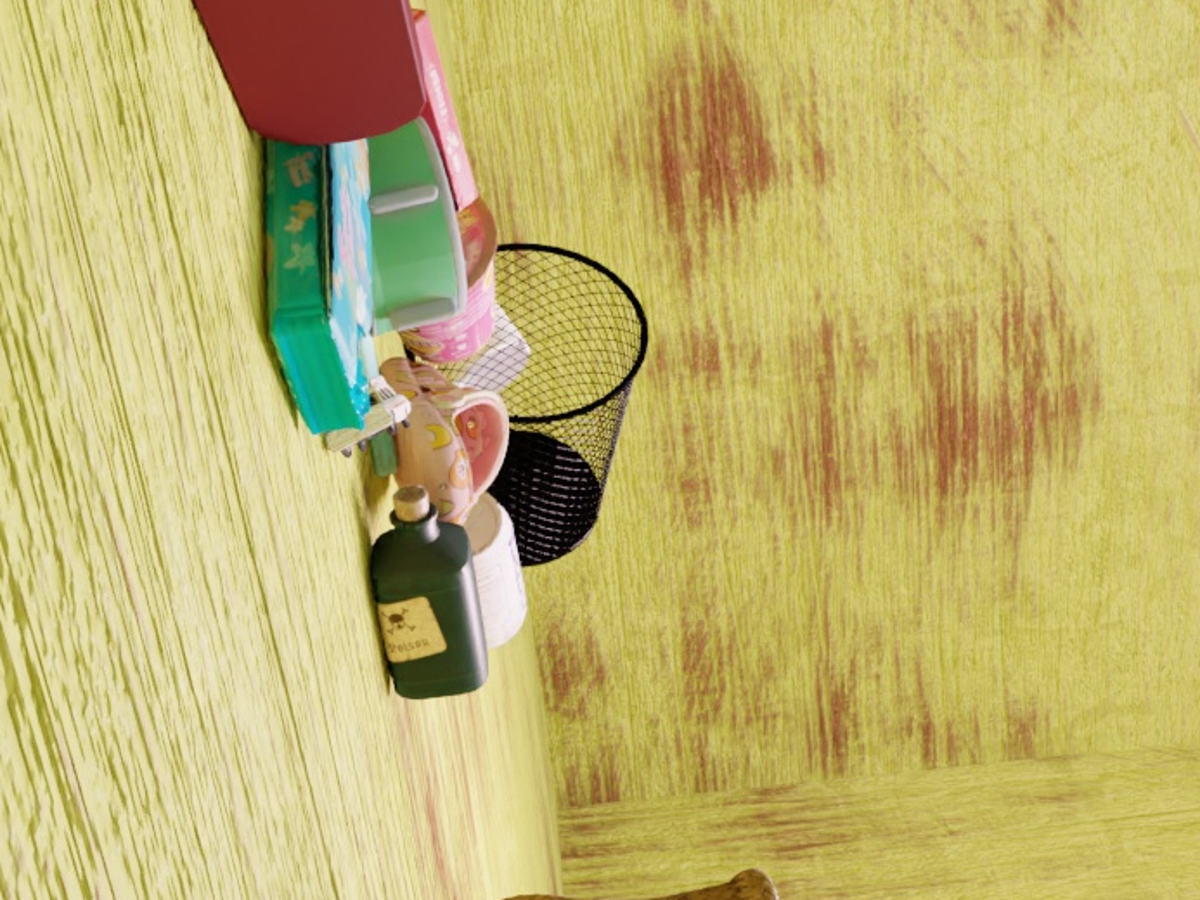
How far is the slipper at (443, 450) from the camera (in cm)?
106.1
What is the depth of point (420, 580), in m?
0.93
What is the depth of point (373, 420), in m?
0.86
